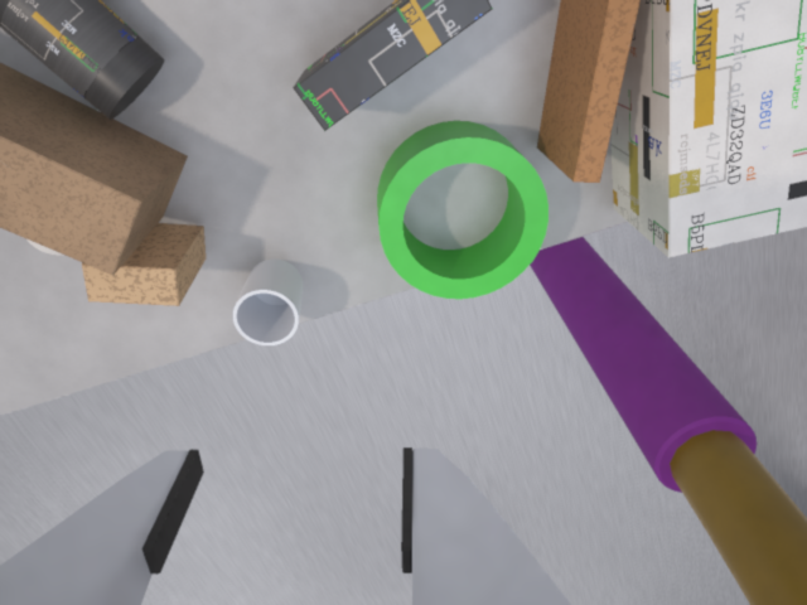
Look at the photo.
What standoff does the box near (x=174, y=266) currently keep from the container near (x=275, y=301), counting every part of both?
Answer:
3.0 centimeters.
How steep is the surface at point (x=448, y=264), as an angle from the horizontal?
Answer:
90 deg.
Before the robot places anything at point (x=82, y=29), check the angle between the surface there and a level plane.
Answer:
31 deg.
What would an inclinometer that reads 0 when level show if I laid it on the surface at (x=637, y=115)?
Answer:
90 deg.
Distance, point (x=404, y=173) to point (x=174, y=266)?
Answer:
14.5 centimeters.
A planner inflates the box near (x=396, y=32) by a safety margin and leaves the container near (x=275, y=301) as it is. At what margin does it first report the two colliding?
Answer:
11.1 centimeters.
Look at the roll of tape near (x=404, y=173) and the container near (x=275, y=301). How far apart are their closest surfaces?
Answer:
6.8 centimeters.
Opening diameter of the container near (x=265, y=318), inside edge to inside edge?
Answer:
3.7 centimeters.
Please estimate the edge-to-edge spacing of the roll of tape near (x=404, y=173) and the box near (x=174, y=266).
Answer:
11.9 centimeters.
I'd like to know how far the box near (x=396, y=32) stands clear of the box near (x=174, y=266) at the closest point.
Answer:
11.9 centimeters.
